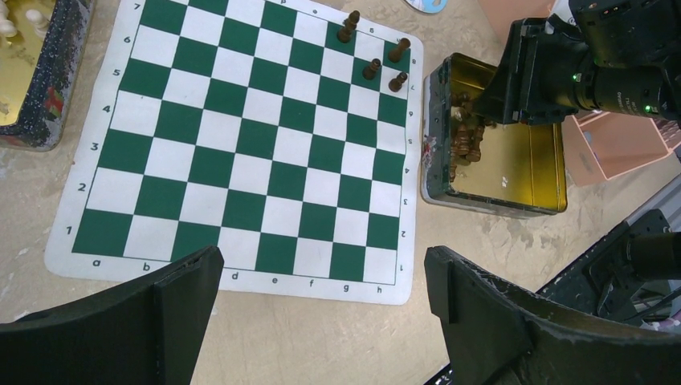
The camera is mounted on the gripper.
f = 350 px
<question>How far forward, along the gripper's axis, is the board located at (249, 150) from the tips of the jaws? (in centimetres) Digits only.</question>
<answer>18.5</answer>
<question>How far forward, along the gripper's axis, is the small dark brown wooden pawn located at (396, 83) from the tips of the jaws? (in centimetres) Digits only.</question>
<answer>29.3</answer>
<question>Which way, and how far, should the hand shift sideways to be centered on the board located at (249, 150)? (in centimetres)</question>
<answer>8.8 left</answer>
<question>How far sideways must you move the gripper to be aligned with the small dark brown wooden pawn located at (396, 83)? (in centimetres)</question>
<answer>6.8 right</answer>
